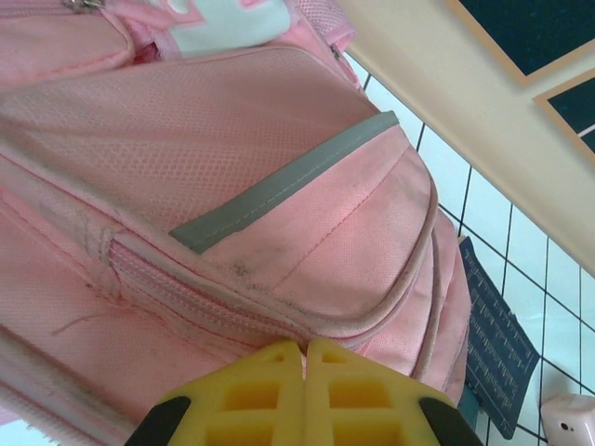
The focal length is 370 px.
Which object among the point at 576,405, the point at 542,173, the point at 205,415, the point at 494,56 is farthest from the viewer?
the point at 542,173

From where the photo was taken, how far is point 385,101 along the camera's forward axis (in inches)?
17.88

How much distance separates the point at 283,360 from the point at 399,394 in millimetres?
25

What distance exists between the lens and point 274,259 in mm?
104

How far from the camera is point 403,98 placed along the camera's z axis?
473 millimetres

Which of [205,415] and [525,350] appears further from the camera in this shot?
[525,350]

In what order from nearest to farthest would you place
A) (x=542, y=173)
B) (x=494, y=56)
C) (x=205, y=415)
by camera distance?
1. (x=205, y=415)
2. (x=494, y=56)
3. (x=542, y=173)

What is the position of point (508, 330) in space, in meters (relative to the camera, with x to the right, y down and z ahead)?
(0.260, 0.129, 0.446)

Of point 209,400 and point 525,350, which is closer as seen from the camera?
point 209,400

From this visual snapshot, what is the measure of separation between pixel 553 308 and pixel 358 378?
61.1 cm

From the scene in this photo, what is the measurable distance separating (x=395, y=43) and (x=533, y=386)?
0.469 metres

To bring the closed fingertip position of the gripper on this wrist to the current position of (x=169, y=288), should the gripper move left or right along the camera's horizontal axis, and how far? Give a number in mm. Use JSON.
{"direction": "left", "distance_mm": 32}

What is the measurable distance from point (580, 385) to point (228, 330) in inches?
25.70

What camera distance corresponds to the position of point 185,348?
100 mm

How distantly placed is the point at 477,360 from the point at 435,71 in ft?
1.121

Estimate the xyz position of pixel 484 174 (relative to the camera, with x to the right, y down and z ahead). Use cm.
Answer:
(28.0, -7.5, 54.2)

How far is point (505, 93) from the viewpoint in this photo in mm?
443

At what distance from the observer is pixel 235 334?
0.092 meters

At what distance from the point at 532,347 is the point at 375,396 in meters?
0.499

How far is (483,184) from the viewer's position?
0.525 meters

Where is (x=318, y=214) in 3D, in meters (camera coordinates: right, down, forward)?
(0.007, -0.003, 0.118)

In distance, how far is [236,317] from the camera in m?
0.090

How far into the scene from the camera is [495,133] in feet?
1.624

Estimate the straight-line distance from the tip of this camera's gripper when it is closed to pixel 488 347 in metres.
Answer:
0.403

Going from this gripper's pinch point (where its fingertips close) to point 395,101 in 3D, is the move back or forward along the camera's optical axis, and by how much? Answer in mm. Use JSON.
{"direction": "forward", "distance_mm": 370}

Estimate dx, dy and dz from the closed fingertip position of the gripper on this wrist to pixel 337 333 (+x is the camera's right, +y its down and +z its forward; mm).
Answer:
(10, -5, 4)

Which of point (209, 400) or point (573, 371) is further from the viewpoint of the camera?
point (573, 371)
